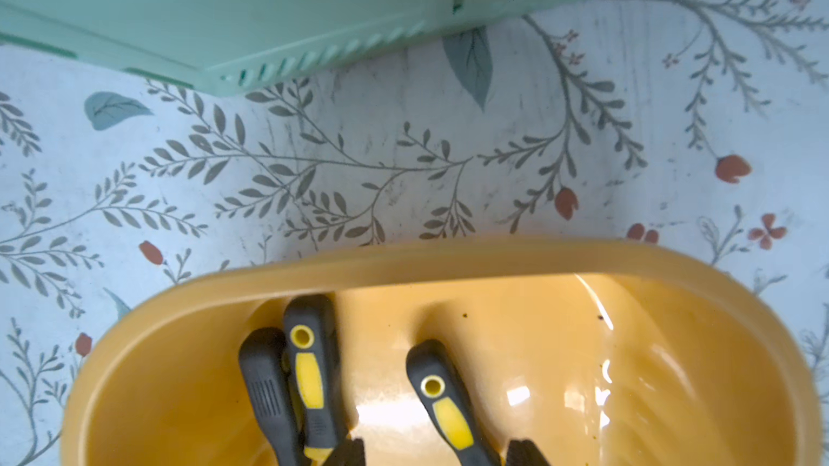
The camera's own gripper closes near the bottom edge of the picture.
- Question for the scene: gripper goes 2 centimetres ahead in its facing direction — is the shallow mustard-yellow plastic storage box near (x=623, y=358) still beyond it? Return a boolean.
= true
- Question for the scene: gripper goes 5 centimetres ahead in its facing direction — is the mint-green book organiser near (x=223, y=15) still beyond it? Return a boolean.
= false
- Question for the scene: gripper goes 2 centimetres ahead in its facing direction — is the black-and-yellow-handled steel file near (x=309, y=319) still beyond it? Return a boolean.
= true
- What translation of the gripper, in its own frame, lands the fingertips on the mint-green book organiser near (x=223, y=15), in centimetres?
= left: 4.5, up: 9.5, forward: 2.3
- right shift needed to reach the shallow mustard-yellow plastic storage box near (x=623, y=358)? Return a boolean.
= true
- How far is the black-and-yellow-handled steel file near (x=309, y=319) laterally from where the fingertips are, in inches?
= left: 1.8
